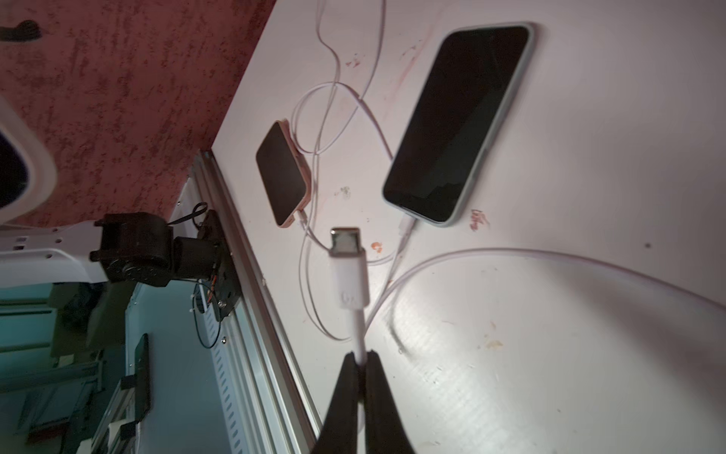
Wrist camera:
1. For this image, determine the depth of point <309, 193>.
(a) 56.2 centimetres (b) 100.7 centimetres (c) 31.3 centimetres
c
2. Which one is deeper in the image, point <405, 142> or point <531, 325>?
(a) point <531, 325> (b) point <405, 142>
b
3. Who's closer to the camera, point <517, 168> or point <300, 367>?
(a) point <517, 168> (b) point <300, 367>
a
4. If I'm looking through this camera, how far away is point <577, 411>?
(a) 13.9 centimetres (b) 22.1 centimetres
a
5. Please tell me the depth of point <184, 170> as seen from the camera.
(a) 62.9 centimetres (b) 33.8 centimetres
a
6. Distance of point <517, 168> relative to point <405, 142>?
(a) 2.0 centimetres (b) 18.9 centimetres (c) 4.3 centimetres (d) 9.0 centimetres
d
